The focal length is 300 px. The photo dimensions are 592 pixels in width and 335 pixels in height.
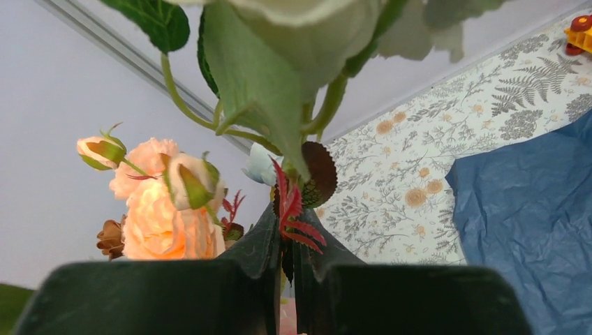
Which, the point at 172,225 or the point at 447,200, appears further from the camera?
the point at 447,200

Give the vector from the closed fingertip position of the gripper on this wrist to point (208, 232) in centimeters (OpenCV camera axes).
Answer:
(-5.6, 2.2, 4.8)

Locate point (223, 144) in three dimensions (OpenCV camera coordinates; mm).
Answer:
(-178, -62, 720)

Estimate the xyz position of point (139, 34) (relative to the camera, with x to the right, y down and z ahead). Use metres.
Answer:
(-0.293, -0.254, 0.553)

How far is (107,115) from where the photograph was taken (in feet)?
1.612

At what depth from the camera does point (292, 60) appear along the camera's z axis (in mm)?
74

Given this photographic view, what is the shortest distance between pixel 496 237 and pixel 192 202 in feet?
1.542

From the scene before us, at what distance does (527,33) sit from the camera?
1.970 ft

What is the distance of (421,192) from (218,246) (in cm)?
47.9

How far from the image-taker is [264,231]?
9.9 centimetres

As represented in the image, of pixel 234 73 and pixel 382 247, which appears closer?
pixel 234 73

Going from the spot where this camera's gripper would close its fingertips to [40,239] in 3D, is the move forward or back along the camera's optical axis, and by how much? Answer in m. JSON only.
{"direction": "forward", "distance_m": 0.198}

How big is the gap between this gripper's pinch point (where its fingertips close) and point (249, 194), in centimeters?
58.5

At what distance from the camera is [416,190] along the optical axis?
1.924ft

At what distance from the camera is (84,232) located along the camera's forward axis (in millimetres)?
390

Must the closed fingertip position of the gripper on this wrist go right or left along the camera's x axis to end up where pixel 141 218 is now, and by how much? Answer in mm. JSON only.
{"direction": "left", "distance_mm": 106}

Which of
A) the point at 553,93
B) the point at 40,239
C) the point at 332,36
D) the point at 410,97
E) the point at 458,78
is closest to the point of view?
the point at 332,36

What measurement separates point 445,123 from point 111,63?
0.656m

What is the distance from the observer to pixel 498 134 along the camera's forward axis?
0.544m

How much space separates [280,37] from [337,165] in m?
0.678

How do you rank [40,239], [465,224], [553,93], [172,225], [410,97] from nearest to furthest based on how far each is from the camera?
[172,225] → [40,239] → [465,224] → [553,93] → [410,97]

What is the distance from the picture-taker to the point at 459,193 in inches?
19.94

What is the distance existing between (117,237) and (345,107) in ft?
1.901

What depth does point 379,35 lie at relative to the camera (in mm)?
77

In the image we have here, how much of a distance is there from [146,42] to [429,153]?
59.5 cm

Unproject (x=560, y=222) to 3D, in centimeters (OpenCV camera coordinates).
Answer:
(37.7, 7.4, 42.5)

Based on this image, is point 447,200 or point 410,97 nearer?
point 447,200
